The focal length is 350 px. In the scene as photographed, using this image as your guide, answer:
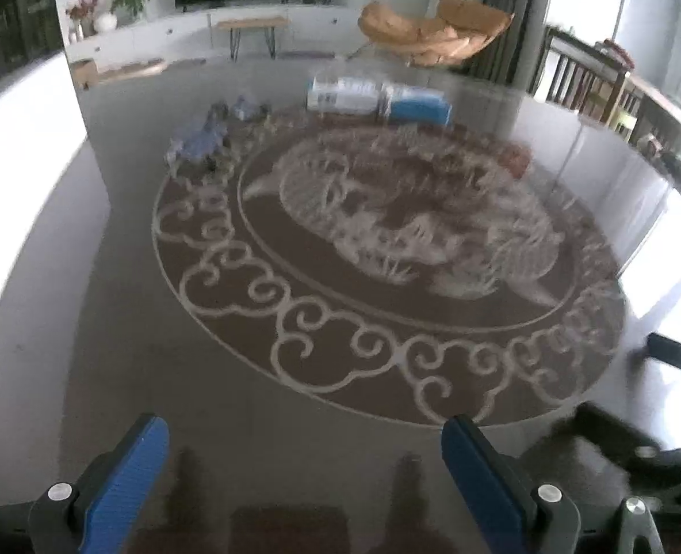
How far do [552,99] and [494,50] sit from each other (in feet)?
1.572

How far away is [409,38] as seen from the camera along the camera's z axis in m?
1.490

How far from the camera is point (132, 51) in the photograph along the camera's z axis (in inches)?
77.10

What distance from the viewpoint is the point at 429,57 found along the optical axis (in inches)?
59.57

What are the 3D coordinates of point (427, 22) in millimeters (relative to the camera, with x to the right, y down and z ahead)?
(511, -1419, 1544)

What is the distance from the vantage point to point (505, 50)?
1731 mm

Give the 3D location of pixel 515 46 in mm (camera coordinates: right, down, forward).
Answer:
(1121, -1466, 1667)

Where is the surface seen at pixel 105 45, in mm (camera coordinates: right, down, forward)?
(-1735, -1899, 1855)

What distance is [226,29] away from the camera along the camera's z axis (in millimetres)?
1960

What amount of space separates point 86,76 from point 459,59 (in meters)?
2.553

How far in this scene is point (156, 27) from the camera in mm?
1866

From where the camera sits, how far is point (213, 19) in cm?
188.8

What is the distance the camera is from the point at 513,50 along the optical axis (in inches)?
66.36

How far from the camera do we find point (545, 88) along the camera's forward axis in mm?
1727

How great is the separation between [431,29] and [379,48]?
0.301 m
